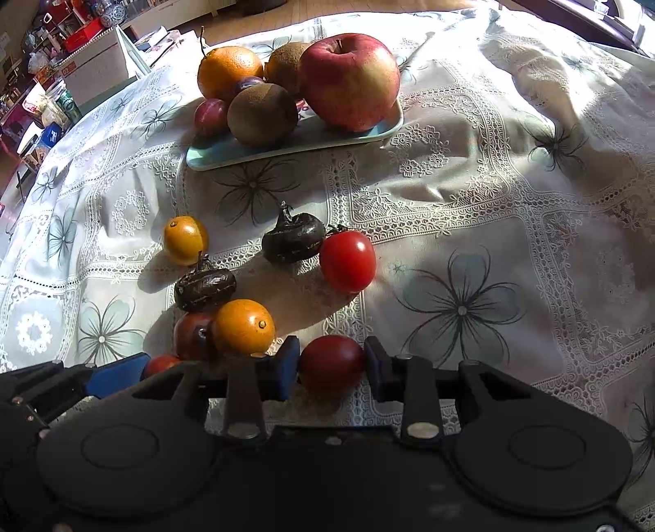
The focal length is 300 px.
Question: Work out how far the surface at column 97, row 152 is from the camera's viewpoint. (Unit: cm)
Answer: About 29.0 centimeters.

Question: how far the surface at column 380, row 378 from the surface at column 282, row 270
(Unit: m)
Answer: Somewhere around 0.132 meters.

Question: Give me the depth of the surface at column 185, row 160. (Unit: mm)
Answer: The surface at column 185, row 160 sits about 249 millimeters away.

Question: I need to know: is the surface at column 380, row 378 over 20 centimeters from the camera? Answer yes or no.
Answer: No

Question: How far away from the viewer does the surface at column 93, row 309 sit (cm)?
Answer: About 20.2 centimeters.

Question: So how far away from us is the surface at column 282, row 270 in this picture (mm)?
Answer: Roughly 211 millimeters.

